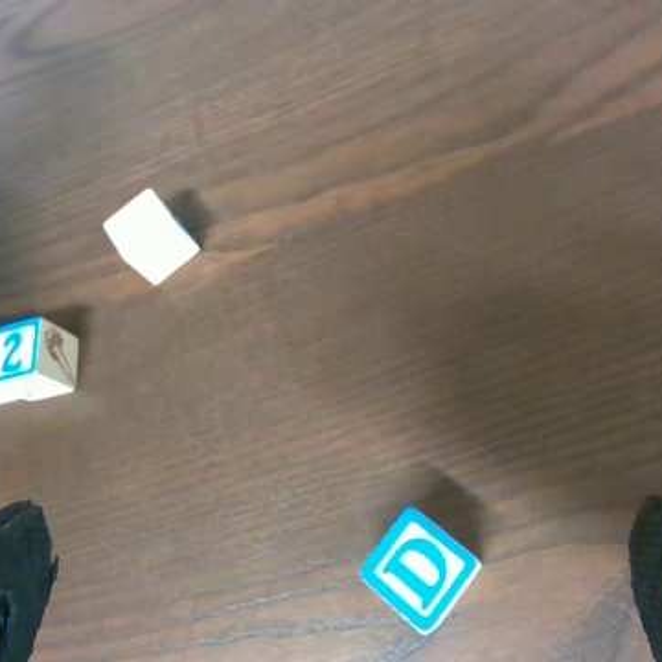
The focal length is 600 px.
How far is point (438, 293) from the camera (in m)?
0.27
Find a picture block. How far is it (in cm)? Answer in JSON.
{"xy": [32, 357], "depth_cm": 27.6}
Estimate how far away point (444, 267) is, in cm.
27.1
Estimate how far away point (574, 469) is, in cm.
22.5
